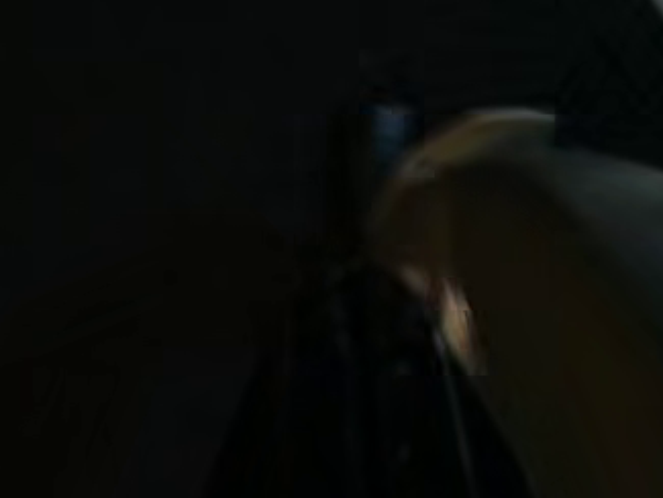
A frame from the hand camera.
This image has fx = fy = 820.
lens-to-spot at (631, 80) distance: 58.7 cm
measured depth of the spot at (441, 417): 8.4 cm
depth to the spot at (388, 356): 9.0 cm
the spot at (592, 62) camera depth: 58.4 cm
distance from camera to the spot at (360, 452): 8.0 cm
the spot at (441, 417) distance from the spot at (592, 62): 55.0 cm
